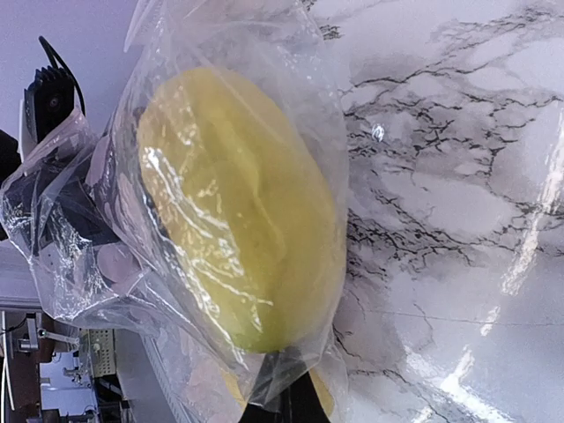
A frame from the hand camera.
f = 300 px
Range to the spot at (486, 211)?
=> 11.4 cm.
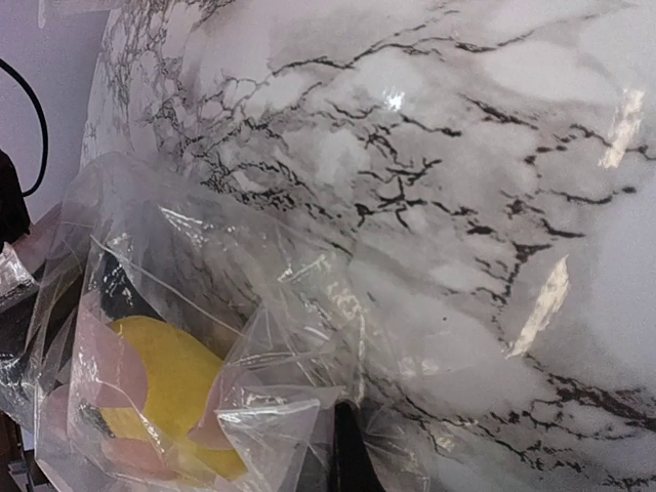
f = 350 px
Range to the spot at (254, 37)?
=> 12.2 cm.
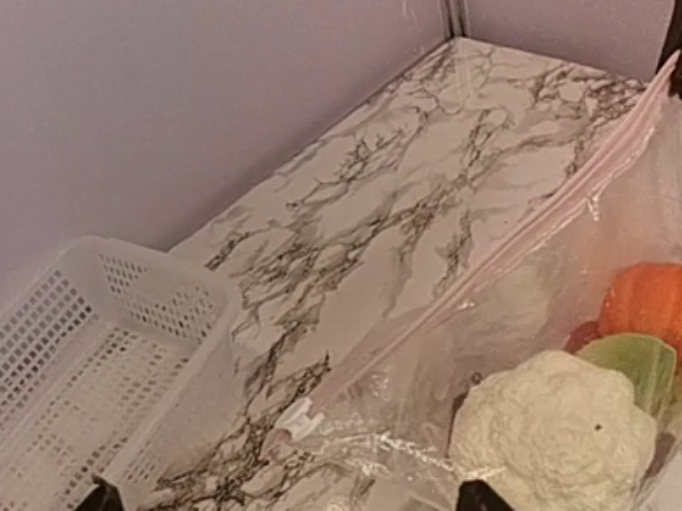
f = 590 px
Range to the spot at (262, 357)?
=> 58.0 cm.
